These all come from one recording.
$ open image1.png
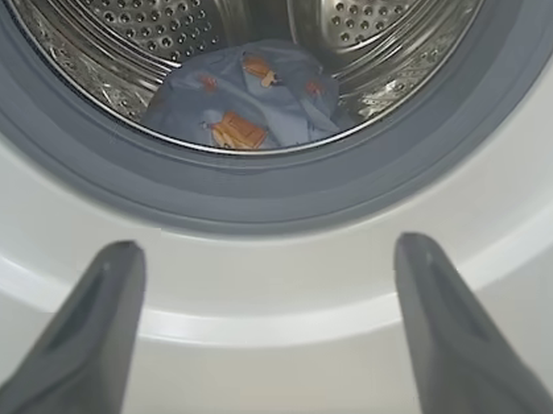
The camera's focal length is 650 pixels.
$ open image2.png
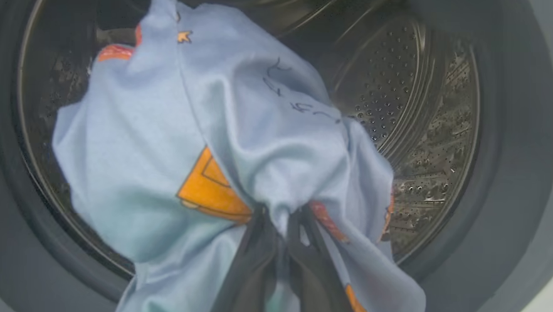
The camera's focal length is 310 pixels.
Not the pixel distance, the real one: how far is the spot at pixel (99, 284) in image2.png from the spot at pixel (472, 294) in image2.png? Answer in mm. 253
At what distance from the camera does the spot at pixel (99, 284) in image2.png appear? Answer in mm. 235
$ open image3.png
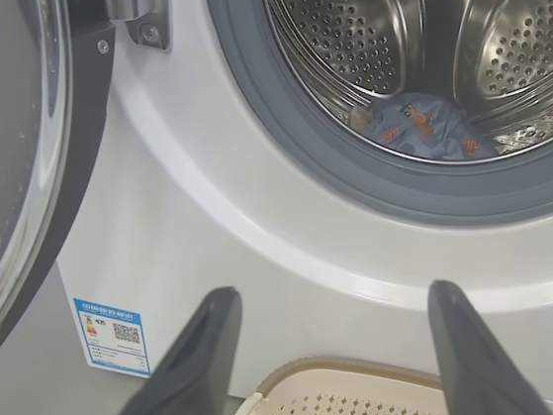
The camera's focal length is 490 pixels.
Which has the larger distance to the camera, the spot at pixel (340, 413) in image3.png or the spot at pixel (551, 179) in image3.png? spot at pixel (340, 413) in image3.png
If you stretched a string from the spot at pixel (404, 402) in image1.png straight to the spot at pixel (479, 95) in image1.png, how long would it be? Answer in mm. 231
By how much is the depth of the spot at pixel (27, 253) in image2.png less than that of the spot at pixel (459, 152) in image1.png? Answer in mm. 165
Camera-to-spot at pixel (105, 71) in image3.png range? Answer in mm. 285
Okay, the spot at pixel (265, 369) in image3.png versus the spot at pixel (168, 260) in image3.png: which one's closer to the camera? spot at pixel (168, 260) in image3.png
